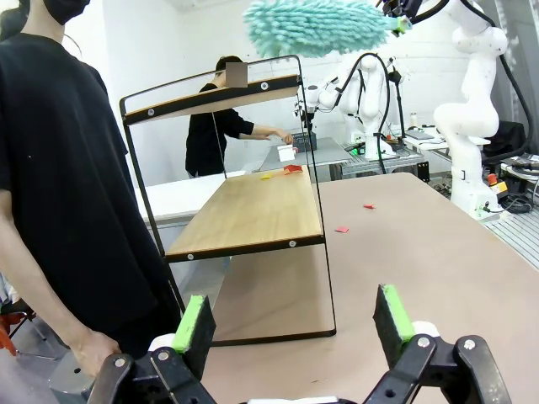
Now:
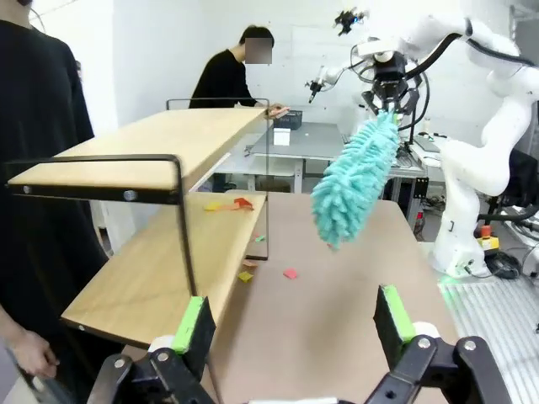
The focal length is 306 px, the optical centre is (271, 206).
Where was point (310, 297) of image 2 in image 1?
[366, 240]
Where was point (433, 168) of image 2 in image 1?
[430, 152]
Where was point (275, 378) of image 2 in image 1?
[364, 295]
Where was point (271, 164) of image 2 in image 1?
hidden
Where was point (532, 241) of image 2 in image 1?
[533, 176]
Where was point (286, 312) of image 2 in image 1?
[351, 253]
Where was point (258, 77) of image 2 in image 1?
[247, 109]
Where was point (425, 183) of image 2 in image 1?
[426, 167]
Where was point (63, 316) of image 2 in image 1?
[168, 253]
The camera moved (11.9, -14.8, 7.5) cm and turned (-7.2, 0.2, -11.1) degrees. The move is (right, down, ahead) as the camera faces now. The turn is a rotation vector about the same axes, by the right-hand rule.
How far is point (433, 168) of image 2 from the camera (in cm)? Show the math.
In image 1: (430, 152)
Lens distortion: too large to triangulate
Depth: about 173.6 cm
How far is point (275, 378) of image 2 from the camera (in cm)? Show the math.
In image 1: (364, 295)
Lens distortion: too large to triangulate
Depth: about 41.4 cm
